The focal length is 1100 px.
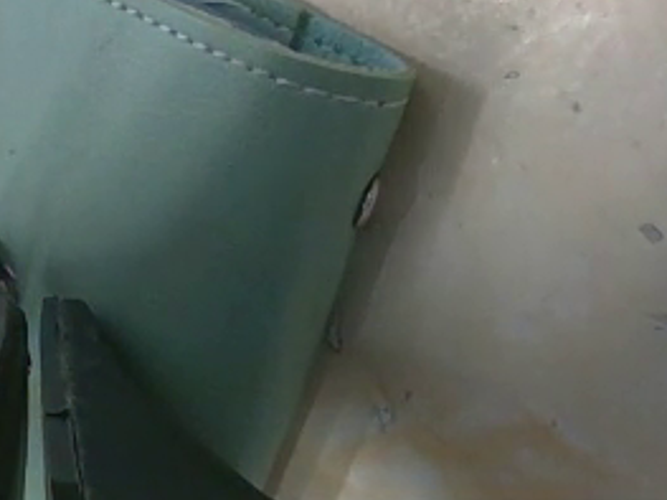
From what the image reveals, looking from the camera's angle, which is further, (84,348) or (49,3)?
(49,3)

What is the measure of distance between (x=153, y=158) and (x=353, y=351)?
0.034 meters

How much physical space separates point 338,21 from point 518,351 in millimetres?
43

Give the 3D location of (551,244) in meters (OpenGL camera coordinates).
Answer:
(0.022, 0.001, -0.123)

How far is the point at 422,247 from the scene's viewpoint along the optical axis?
5.20 inches

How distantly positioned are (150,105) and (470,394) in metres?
0.050

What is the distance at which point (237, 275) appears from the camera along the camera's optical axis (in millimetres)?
133

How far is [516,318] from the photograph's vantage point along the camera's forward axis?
0.415 feet

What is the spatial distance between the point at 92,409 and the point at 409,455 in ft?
0.154

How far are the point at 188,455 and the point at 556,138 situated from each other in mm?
53

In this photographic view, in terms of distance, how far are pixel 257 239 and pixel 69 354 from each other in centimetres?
2.6

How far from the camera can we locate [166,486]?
0.281 feet

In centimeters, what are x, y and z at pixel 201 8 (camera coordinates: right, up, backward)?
(-1.7, 3.1, -14.0)

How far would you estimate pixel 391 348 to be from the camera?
0.446ft

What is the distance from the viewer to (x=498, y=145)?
12.5 cm

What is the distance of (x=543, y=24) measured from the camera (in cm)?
12.1

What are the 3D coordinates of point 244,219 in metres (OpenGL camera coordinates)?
(-0.011, 0.004, -0.130)

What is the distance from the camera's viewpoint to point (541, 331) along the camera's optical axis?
0.125 m

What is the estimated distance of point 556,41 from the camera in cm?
12.0
